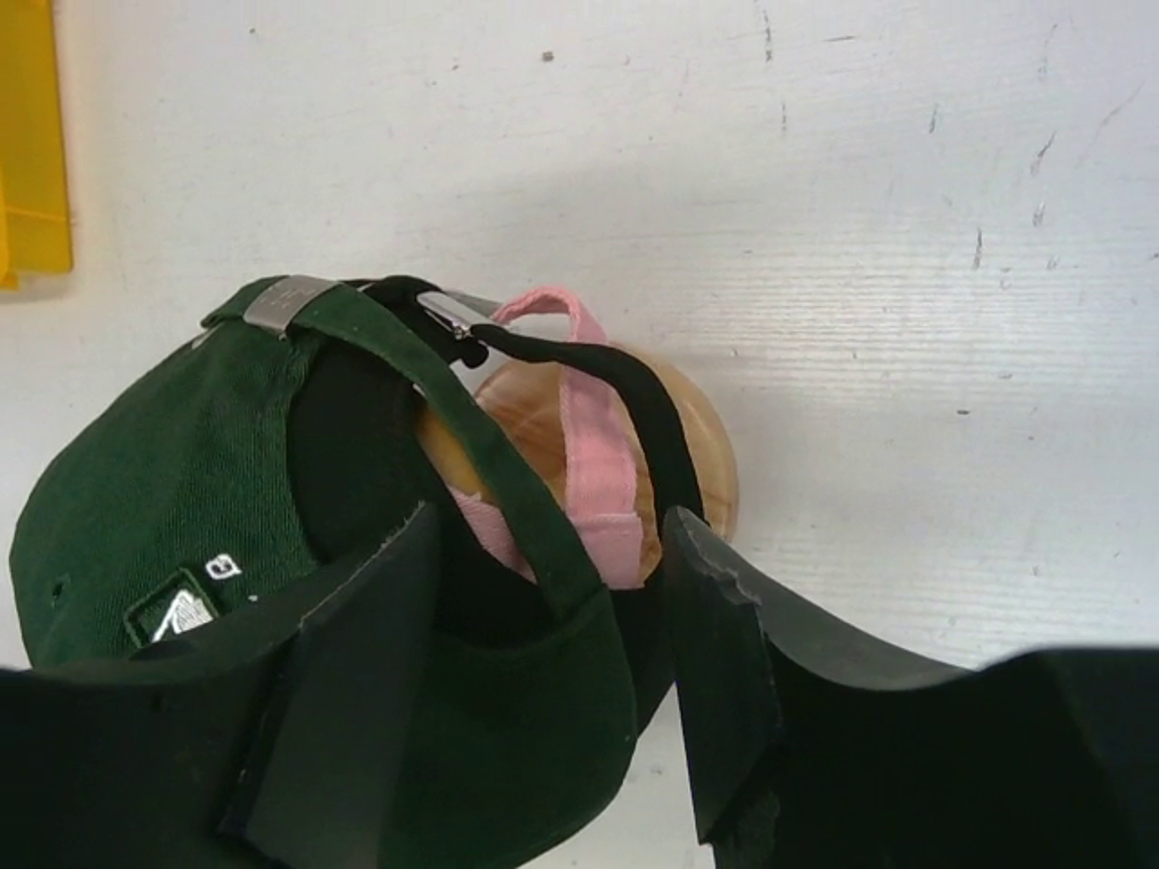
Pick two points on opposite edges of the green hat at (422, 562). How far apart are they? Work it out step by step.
Actual span ≈ 15.6 cm
Edge pixels: (125, 392), (660, 698)
Span in the image = √((660 − 125)² + (698 − 392)²) = 616 px
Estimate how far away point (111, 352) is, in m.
0.514
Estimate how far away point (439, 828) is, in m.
0.163
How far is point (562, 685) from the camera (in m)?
0.161
